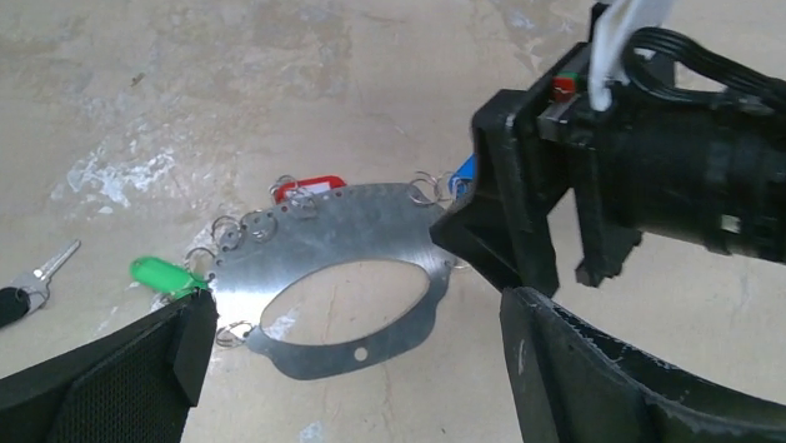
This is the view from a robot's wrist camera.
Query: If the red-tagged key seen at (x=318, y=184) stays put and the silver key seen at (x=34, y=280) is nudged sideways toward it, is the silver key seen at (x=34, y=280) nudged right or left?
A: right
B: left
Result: A: right
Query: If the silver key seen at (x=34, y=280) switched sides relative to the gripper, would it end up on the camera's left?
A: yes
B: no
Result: B: no
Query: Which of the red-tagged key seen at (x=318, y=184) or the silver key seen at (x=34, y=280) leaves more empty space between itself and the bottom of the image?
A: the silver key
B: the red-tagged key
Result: B: the red-tagged key
